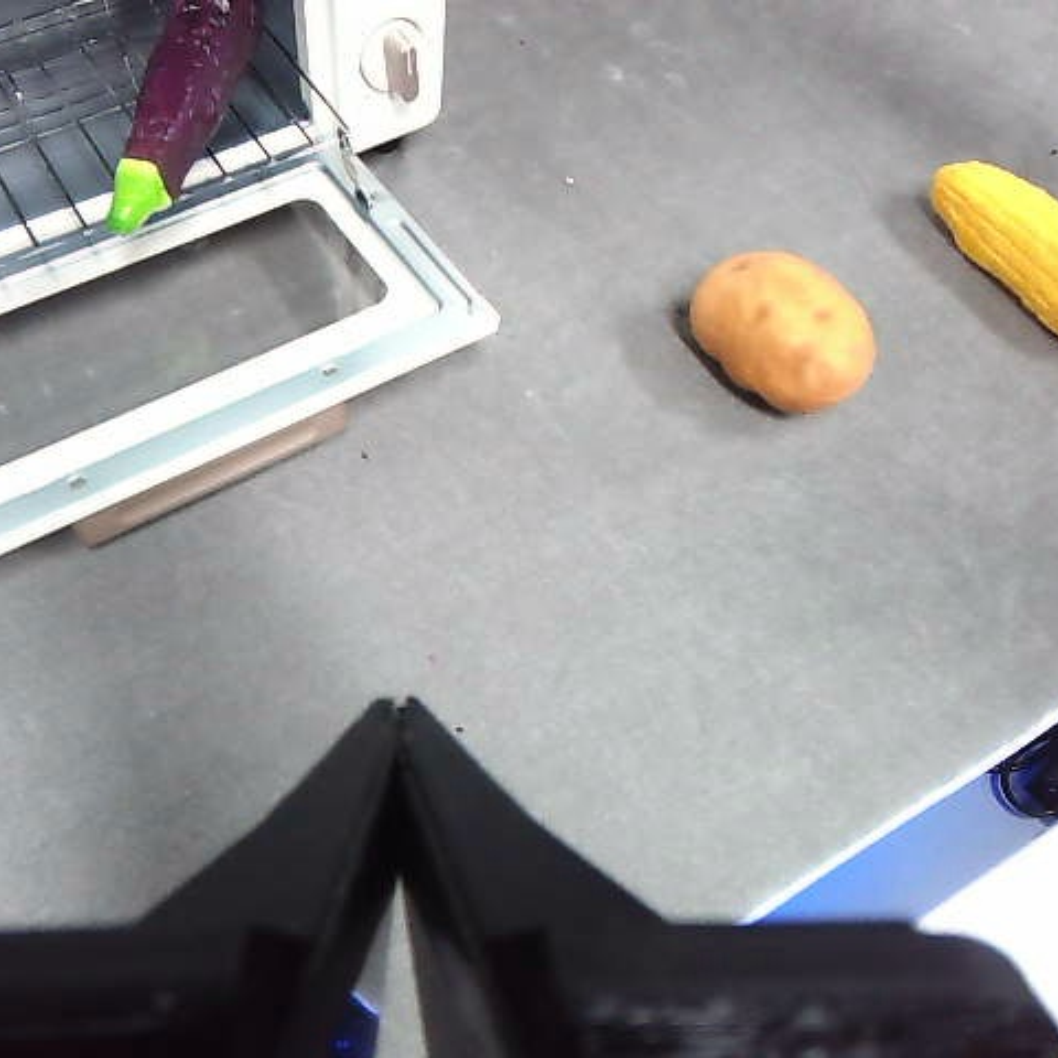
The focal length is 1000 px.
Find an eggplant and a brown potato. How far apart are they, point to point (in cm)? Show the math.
Eggplant: at (199, 56), depth ~ 46.3 cm
Brown potato: at (779, 320), depth ~ 46.1 cm
Gap across the image ~ 29.3 cm
Depth gap = 46.3 - 46.1 = 0.2 cm
Distance = sqrt(gap across the image**2 + depth gap**2) = sqrt(29.3**2 + 0.2**2) = 29.3 cm
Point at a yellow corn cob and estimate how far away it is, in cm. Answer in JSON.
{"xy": [1012, 230], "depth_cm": 51.9}
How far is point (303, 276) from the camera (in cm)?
54.8
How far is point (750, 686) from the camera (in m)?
0.426
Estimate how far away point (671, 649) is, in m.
0.435
